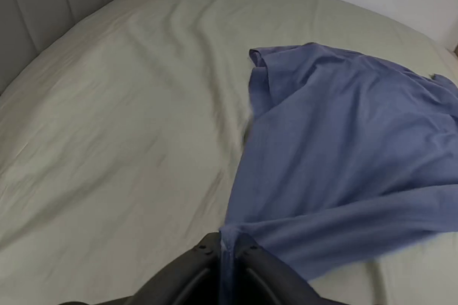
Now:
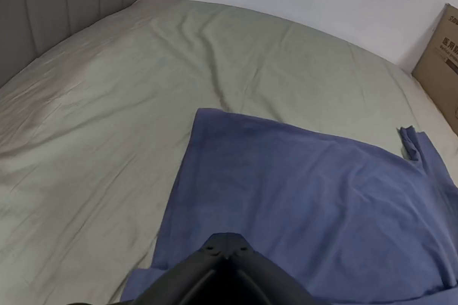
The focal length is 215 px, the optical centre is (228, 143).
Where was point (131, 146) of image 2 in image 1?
[88, 280]
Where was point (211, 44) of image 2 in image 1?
[210, 43]
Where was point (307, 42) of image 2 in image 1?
[344, 22]
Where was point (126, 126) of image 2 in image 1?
[78, 238]
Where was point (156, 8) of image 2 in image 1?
out of view
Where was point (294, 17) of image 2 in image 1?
out of view
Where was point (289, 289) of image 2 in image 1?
on the gripper
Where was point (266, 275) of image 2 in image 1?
on the gripper
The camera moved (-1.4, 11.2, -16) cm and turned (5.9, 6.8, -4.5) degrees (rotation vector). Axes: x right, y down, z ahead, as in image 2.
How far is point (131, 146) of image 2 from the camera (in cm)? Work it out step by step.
Same point in image 1: (88, 280)
Lens distortion: too large to triangulate
Estimated depth ≈ 26.4 cm
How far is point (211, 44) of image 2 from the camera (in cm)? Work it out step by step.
Same point in image 1: (210, 43)
Lens distortion: too large to triangulate
Estimated depth ≈ 50.2 cm
